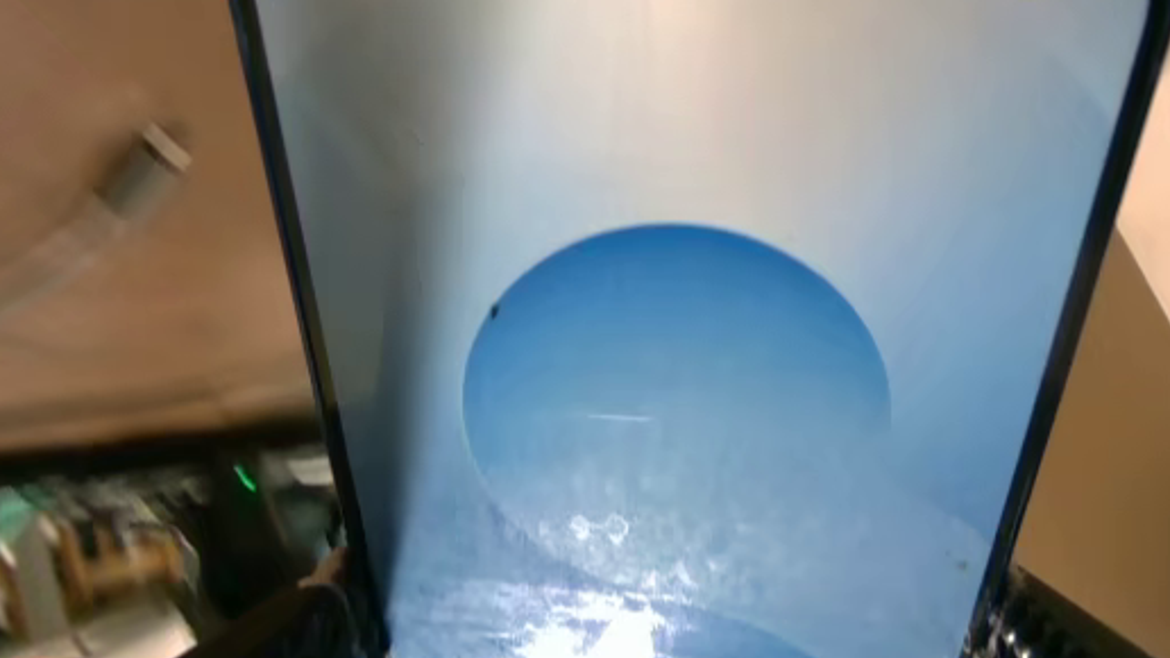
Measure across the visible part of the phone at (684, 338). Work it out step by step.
Real size ≈ 7.9 cm
Endpoints: (307, 338), (1075, 338)
Size in pixels = 1075 - 307 = 768 px
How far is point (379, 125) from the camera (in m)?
0.069
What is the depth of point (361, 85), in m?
0.067
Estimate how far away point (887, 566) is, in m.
0.086
